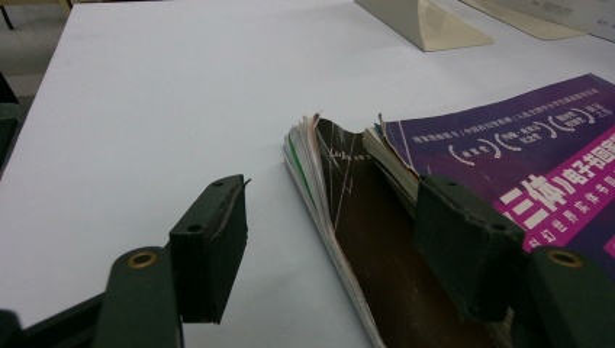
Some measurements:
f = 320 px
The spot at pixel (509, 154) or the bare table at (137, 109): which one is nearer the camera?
the spot at pixel (509, 154)

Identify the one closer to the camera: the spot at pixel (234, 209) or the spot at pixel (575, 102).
the spot at pixel (234, 209)

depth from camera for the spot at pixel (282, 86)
0.224 metres

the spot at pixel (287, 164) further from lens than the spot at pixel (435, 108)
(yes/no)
no

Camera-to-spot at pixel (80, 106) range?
0.196 metres

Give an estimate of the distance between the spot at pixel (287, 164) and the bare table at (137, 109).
0.110 metres

